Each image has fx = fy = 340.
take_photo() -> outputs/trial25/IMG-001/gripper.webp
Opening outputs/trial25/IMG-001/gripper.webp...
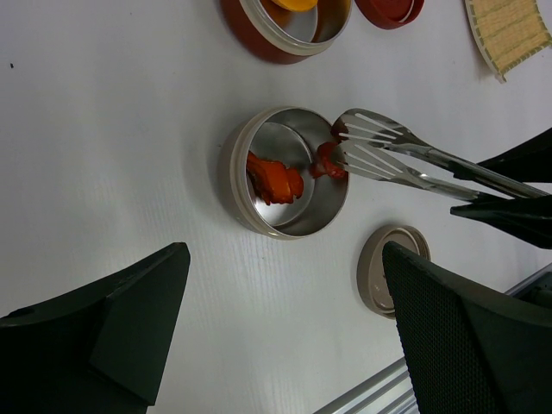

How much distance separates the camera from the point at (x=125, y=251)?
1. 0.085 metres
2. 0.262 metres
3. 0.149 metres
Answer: 2
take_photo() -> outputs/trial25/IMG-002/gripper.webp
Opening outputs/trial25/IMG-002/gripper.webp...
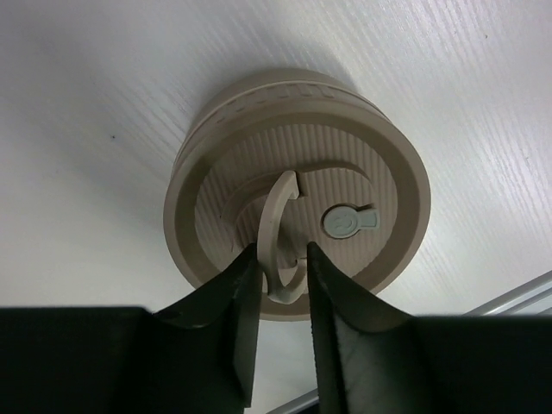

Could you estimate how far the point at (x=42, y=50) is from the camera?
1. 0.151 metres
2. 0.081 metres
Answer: 1
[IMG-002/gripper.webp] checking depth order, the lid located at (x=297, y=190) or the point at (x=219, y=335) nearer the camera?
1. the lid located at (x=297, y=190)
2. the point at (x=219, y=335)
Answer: 2
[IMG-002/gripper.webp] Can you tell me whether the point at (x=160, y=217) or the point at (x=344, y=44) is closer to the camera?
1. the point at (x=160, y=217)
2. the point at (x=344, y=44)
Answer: 2
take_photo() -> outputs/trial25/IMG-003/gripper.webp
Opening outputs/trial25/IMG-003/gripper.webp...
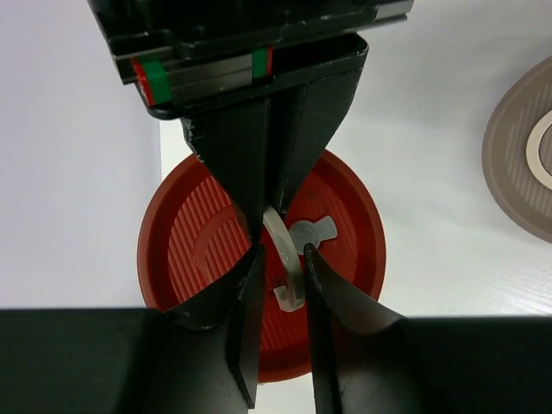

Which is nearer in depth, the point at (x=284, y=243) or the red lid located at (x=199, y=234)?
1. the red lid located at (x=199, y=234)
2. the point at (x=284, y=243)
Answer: 2
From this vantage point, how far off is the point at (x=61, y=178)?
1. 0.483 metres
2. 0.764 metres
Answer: 1
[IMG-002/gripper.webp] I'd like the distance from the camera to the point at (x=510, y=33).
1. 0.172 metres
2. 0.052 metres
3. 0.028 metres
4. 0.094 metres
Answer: 1
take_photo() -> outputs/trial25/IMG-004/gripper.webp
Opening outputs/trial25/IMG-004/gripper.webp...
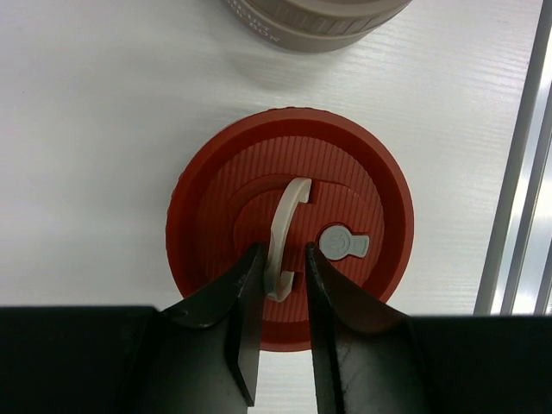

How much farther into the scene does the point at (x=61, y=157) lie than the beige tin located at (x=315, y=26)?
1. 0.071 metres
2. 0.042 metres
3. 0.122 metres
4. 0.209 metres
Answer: 2
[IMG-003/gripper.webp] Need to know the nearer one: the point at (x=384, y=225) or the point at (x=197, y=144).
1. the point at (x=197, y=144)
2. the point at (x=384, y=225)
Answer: 1
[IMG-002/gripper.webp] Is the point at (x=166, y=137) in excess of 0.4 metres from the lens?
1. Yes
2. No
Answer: 2
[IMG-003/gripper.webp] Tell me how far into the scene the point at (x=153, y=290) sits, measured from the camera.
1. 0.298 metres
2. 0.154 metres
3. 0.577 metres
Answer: 2
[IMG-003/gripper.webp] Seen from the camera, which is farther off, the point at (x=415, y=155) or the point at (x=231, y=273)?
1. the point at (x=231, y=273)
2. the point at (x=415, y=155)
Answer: 2
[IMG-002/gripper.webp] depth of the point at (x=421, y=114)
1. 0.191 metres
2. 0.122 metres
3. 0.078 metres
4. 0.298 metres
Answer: 1
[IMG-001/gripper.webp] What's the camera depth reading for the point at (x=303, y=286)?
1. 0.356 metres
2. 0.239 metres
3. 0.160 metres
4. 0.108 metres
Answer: 1
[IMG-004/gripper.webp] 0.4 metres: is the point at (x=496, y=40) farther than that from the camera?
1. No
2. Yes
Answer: 1
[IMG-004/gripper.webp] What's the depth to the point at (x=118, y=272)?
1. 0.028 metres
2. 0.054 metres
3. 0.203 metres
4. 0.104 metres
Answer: 3
